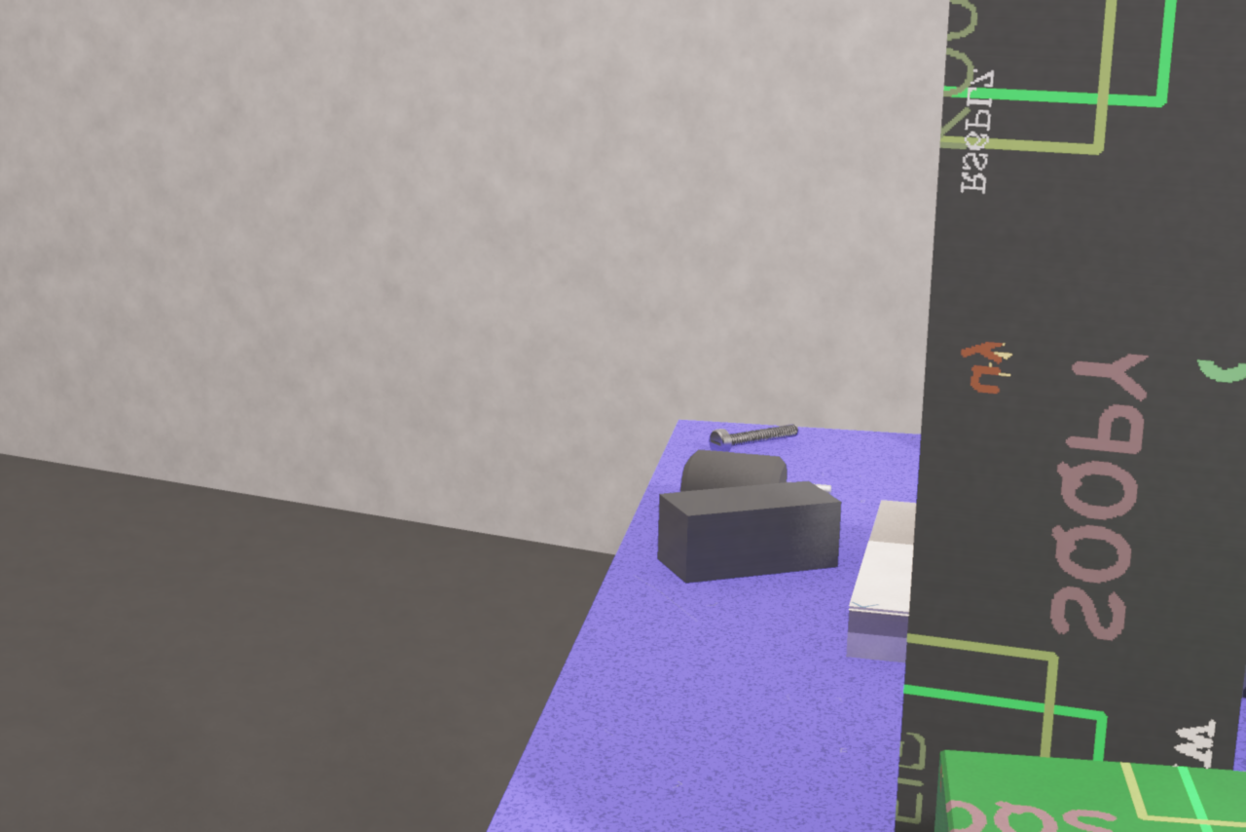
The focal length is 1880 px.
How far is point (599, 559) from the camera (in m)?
3.436
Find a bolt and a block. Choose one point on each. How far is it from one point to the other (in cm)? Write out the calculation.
Bolt: pixel (749, 436), depth ≈ 83.1 cm
Block: pixel (749, 531), depth ≈ 66.9 cm
Difference across the image ≈ 3.4 cm
Depth difference = 83.1 - 66.9 = 16.2 cm
Total distance = sqrt(difference across the image^2 + depth difference^2) = sqrt(3.4^2 + 16.2^2) = 16.6 cm
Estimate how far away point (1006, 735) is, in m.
0.376
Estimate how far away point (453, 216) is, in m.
3.442
